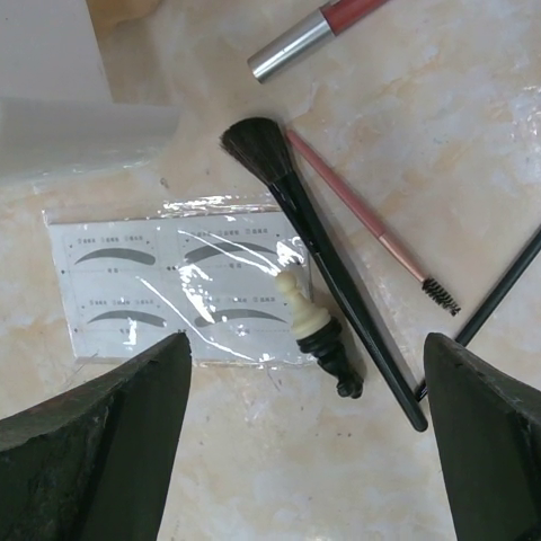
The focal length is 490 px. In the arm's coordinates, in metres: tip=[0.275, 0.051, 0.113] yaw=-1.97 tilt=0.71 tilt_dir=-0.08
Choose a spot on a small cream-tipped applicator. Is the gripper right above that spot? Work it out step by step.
Small cream-tipped applicator: at (316, 321)
Spot straight below the gripper: (361, 276)
Gap right in the image ≈ -0.019 m
Gap up in the image ≈ -0.020 m
Image right, in the arm's axes = (cos(yaw), sin(yaw)) = (cos(-1.97), sin(-1.97)) = (-0.389, -0.921)
Image up, in the arm's axes = (-sin(yaw), cos(yaw)) = (0.921, -0.389)
Move = gap right × image right + gap up × image up = -0.019 × (-0.389, -0.921) + (-0.020) × (0.921, -0.389) = (-0.011, 0.025) m
Goal = tip + move = (0.275, 0.051) + (-0.011, 0.025) = (0.264, 0.076) m
Distance to move = √((-0.011)² + 0.025²) = 0.027 m
Lined up (within 0.02 m)? 0.027 ≥ 0.02, so no
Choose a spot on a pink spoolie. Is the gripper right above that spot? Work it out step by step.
Pink spoolie: at (374, 228)
Spot straight below the gripper: (361, 276)
Gap right in the image ≈ 0.007 m
Gap up in the image ≈ 0.025 m
Image right, in the arm's axes = (cos(yaw), sin(yaw)) = (cos(-1.97), sin(-1.97)) = (-0.389, -0.921)
Image up, in the arm's axes = (-sin(yaw), cos(yaw)) = (0.921, -0.389)
Move = gap right × image right + gap up × image up = 0.007 × (-0.389, -0.921) + 0.025 × (0.921, -0.389) = (0.020, -0.016) m
Goal = tip + move = (0.275, 0.051) + (0.020, -0.016) = (0.295, 0.035) m
Distance to move = √(0.020² + (-0.016)²) = 0.026 m
Lined up (within 0.02 m)? 0.026 ≥ 0.02, so no
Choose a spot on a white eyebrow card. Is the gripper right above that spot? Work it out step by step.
White eyebrow card: at (169, 287)
Spot straight below the gripper: (361, 276)
Gap right in the image ≈ -0.106 m
Gap up in the image ≈ -0.013 m
Image right, in the arm's axes = (cos(yaw), sin(yaw)) = (cos(-1.97), sin(-1.97)) = (-0.389, -0.921)
Image up, in the arm's axes = (-sin(yaw), cos(yaw)) = (0.921, -0.389)
Move = gap right × image right + gap up × image up = -0.106 × (-0.389, -0.921) + (-0.013) × (0.921, -0.389) = (0.029, 0.103) m
Goal = tip + move = (0.275, 0.051) + (0.029, 0.103) = (0.304, 0.154) m
Distance to move = √(0.029² + 0.103²) = 0.107 m
Lined up (within 0.02 m)? 0.107 ≥ 0.02, so no
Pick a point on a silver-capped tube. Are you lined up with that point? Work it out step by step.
Silver-capped tube: at (316, 28)
Spot straight below the gripper: (361, 276)
Gap right in the image ≈ -0.020 m
Gap up in the image ≈ 0.111 m
Image right, in the arm's axes = (cos(yaw), sin(yaw)) = (cos(-1.97), sin(-1.97)) = (-0.389, -0.921)
Image up, in the arm's axes = (-sin(yaw), cos(yaw)) = (0.921, -0.389)
Move = gap right × image right + gap up × image up = -0.020 × (-0.389, -0.921) + 0.111 × (0.921, -0.389) = (0.110, -0.025) m
Goal = tip + move = (0.275, 0.051) + (0.110, -0.025) = (0.385, 0.026) m
Distance to move = √(0.110² + (-0.025)²) = 0.113 m
Lined up (within 0.02 m)? 0.113 ≥ 0.02, so no
